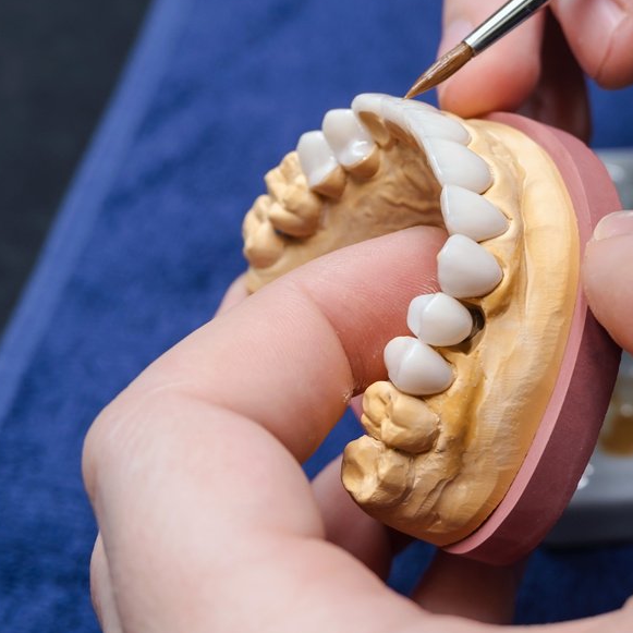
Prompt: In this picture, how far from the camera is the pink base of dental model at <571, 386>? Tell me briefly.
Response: 20.0 cm from the camera.

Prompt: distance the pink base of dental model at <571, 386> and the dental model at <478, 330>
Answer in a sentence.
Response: They're about 1.4 cm apart.

